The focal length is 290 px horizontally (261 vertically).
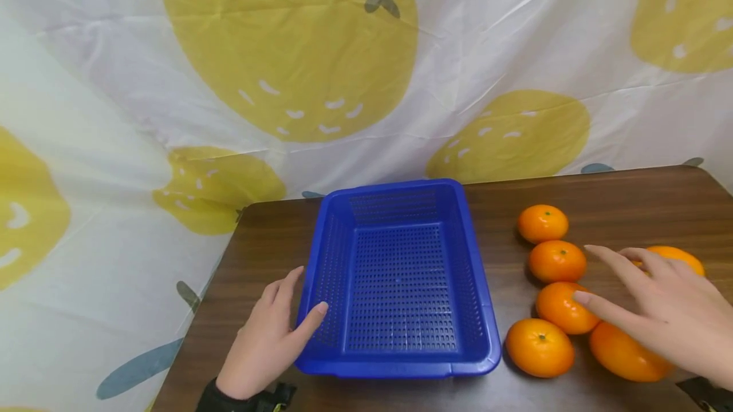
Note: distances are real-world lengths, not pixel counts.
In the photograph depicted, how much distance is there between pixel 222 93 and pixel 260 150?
0.134 m

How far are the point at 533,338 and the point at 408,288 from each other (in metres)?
0.208

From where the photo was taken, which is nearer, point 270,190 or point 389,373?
point 389,373

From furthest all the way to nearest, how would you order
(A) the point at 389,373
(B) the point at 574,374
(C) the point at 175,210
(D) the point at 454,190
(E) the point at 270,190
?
(E) the point at 270,190, (C) the point at 175,210, (D) the point at 454,190, (B) the point at 574,374, (A) the point at 389,373

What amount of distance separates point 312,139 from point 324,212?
14.9 centimetres

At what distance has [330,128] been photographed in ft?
1.682

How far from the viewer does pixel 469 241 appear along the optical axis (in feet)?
1.495

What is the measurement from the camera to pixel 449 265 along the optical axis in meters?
0.532

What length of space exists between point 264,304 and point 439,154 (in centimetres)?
41.8

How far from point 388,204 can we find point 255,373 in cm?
37.8

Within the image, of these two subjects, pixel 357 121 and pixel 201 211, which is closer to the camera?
pixel 357 121

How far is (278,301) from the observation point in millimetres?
369

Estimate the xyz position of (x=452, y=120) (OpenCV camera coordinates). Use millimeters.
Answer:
(133, -156, 481)

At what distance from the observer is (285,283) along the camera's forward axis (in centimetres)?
38.8

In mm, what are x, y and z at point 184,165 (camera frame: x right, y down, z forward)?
(-359, -88, 565)

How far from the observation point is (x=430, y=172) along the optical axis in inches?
24.89

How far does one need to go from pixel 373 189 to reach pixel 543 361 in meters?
0.388

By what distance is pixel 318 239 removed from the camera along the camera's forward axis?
51.5 centimetres

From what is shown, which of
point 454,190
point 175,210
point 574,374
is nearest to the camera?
point 574,374

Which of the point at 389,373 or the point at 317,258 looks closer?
the point at 389,373

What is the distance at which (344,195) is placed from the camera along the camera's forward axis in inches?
22.78

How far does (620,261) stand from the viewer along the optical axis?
12.39 inches

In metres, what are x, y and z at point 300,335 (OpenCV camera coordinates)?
(-0.085, 0.170, 0.351)
